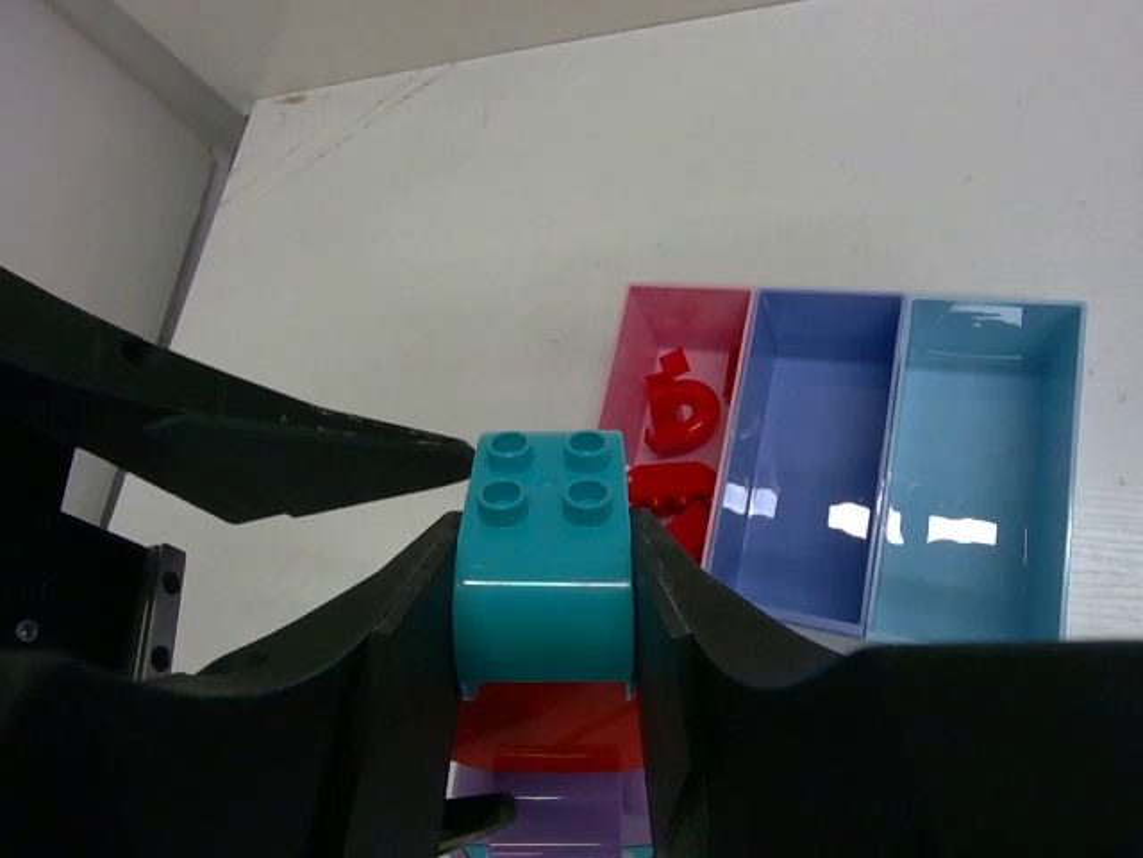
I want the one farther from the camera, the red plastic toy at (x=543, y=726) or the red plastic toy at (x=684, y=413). The red plastic toy at (x=684, y=413)
